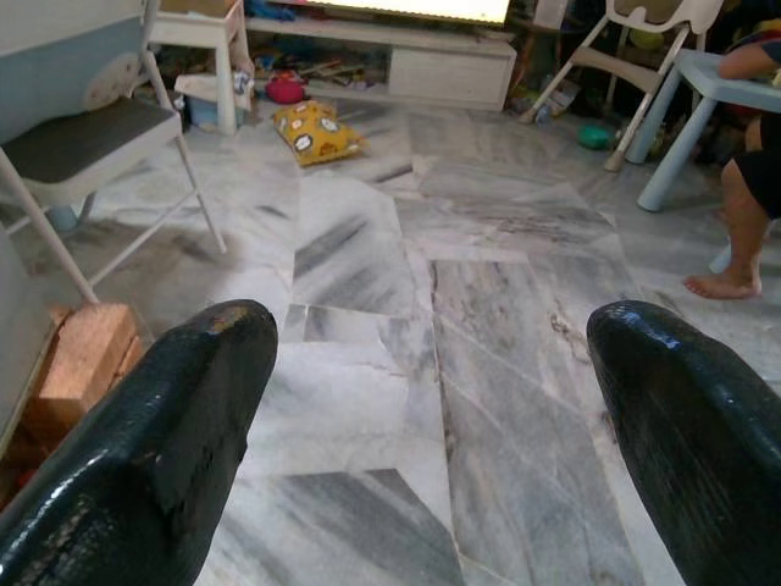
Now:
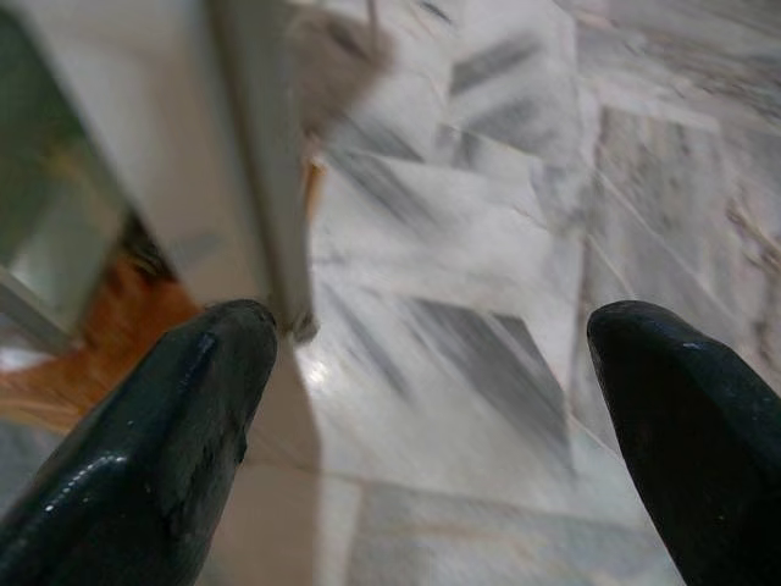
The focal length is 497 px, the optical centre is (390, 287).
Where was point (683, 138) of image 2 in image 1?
[501, 272]
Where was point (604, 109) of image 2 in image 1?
[431, 262]
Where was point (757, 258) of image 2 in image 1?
[584, 356]
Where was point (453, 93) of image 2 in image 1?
[297, 275]
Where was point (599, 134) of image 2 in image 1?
[432, 284]
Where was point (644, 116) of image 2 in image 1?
[466, 261]
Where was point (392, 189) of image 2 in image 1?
hidden
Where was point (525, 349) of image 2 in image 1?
[403, 499]
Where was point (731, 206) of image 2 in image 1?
[553, 318]
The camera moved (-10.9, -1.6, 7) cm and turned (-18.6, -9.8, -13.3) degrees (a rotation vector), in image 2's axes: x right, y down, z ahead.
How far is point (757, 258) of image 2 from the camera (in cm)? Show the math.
Same point in image 1: (584, 356)
Lens distortion: small
Corrected for the turn = (584, 356) rotated by (18.6, 9.8, 13.3) degrees = (684, 250)
Parallax in x = 684 - 757 = -73 px
Pixels from centre = 684 - 390 = 294 px
Depth = (focal length · move right - pixels from centre · move ahead) / parallax = (497 · (-10.9) - 294 · 7) / (-73) = (-5417.3 - 2058) / (-73) = -7475.3 / (-73) = 102.4 cm
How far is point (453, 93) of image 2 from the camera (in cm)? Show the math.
Same point in image 1: (297, 275)
Lens distortion: small
Corrected for the turn = (297, 275) rotated by (18.6, 9.8, 13.3) degrees = (405, 96)
Parallax in x = 405 - 453 = -48 px
Pixels from centre = 405 - 390 = 15 px
Depth = (focal length · move right - pixels from centre · move ahead) / parallax = (497 · (-10.9) - 15 · 7) / (-48) = (-5417.3 - 105) / (-48) = -5522.3 / (-48) = 115.0 cm
